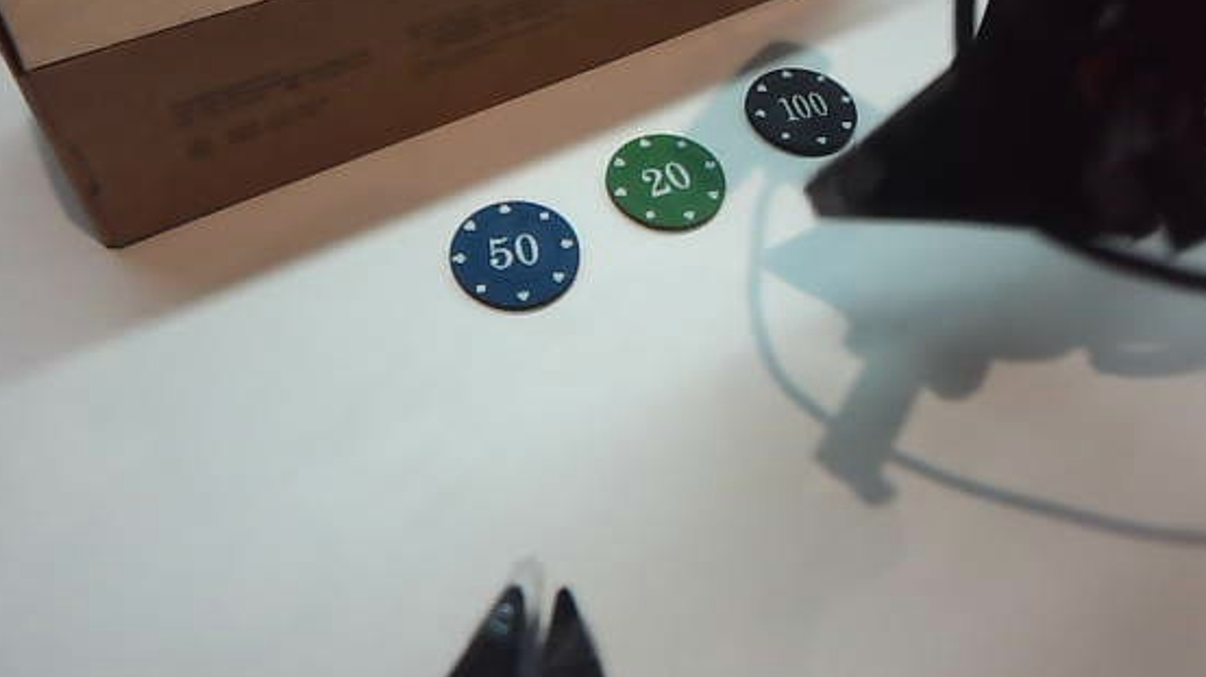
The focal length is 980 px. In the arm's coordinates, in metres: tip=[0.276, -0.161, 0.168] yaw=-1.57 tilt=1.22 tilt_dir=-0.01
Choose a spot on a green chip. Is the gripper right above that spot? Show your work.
Green chip: pixel (667, 186)
Going straight down, the gripper lands: below the image
Offset right in the image ≈ 0.023 m
Offset up in the image ≈ 0.184 m
Image right, in the arm's axes = (cos(yaw), sin(yaw)) = (cos(-1.57), sin(-1.57)) = (0.001, -1.000)
Image up, in the arm's axes = (-sin(yaw), cos(yaw)) = (1.000, 0.001)
Move = offset right × image right + offset up × image up = 0.023 × (0.001, -1.000) + 0.184 × (1.000, 0.001) = (0.184, -0.023) m
Target = tip + move = (0.276, -0.161) + (0.184, -0.023) = (0.460, -0.184) m
Length of the move = √(0.184² + (-0.023)²) = 0.185 m
Lined up (within 0.02 m)? 0.185 ≥ 0.02, so no
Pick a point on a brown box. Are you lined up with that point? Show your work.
Brown box: pixel (223, 29)
Going straight down, the gripper lands: below the image
Offset right in the image ≈ -0.095 m
Offset up in the image ≈ 0.168 m
Image right, in the arm's axes = (cos(yaw), sin(yaw)) = (cos(-1.57), sin(-1.57)) = (0.001, -1.000)
Image up, in the arm's axes = (-sin(yaw), cos(yaw)) = (1.000, 0.001)
Move = offset right × image right + offset up × image up = -0.095 × (0.001, -1.000) + 0.168 × (1.000, 0.001) = (0.168, 0.095) m
Target = tip + move = (0.276, -0.161) + (0.168, 0.095) = (0.444, -0.066) m
Length of the move = √(0.168² + 0.095²) = 0.193 m
Lined up (within 0.02 m)? 0.193 ≥ 0.02, so no
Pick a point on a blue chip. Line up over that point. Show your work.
Blue chip: pixel (512, 253)
Going straight down, the gripper lands: below the image
Offset right in the image ≈ -0.023 m
Offset up in the image ≈ 0.153 m
Image right, in the arm's axes = (cos(yaw), sin(yaw)) = (cos(-1.57), sin(-1.57)) = (0.001, -1.000)
Image up, in the arm's axes = (-sin(yaw), cos(yaw)) = (1.000, 0.001)
Move = offset right × image right + offset up × image up = -0.023 × (0.001, -1.000) + 0.153 × (1.000, 0.001) = (0.153, 0.023) m
Target = tip + move = (0.276, -0.161) + (0.153, 0.023) = (0.429, -0.138) m
Length of the move = √(0.153² + 0.023²) = 0.155 m
Lined up already (within 0.02 m)? 0.155 ≥ 0.02, so no
